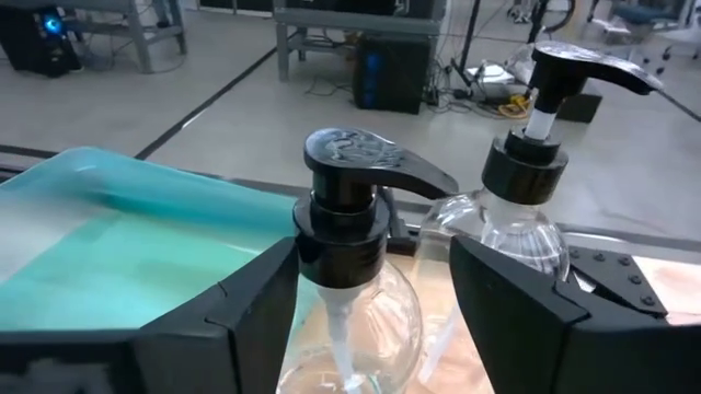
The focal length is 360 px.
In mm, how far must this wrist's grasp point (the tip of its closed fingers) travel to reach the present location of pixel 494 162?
80

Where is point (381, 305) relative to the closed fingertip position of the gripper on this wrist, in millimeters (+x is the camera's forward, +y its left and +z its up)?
(15, -1, -20)

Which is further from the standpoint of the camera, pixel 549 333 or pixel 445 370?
pixel 445 370

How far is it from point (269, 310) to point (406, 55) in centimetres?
244.6

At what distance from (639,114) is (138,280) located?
3.521 m

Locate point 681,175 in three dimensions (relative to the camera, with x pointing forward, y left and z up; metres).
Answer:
(2.091, -1.977, 0.123)

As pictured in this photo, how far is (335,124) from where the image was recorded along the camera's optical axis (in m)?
2.354

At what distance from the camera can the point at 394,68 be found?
7.714 feet

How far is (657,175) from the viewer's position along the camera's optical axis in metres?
2.079

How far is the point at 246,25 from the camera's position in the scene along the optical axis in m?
4.198

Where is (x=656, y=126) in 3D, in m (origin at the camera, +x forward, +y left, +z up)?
(2.585, -2.261, 0.514)

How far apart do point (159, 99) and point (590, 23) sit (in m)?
4.205

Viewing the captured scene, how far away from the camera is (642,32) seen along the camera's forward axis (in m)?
3.676

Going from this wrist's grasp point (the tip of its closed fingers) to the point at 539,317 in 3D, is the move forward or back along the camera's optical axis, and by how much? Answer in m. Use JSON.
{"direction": "back", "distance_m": 0.043}

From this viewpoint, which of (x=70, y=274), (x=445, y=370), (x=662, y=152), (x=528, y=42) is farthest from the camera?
(x=528, y=42)

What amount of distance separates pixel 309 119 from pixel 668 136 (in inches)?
99.57

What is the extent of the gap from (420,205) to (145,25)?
2.894 meters

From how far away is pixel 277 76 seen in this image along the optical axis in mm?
2993

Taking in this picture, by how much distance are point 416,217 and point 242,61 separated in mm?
2423

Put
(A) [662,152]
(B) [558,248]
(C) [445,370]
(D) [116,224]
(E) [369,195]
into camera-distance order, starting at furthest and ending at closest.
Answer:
(A) [662,152]
(D) [116,224]
(C) [445,370]
(B) [558,248]
(E) [369,195]

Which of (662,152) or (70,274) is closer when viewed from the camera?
(70,274)

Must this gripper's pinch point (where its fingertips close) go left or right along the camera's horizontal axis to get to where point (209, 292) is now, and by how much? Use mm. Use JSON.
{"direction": "left", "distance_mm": 38}

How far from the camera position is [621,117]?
8.769ft

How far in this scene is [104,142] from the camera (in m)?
2.065

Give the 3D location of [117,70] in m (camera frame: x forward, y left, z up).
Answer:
(2.955, 1.936, 1.055)

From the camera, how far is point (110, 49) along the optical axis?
10.529 ft

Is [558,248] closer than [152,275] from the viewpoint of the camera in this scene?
Yes
